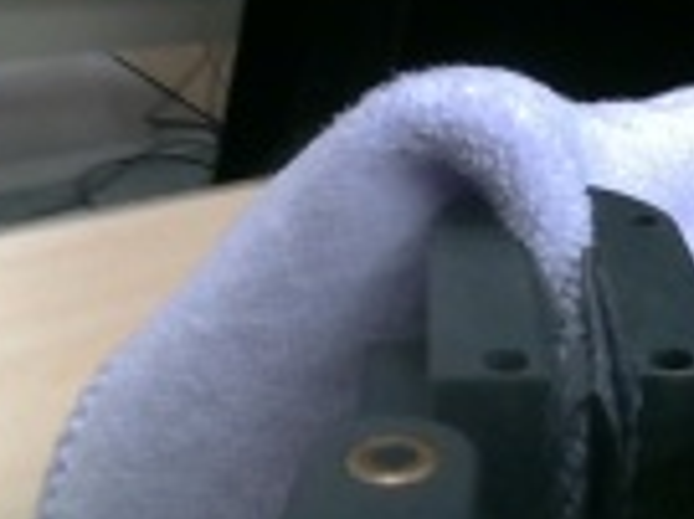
nearer to lens (the towel at column 377, row 233 / point column 53, row 228): The towel at column 377, row 233.
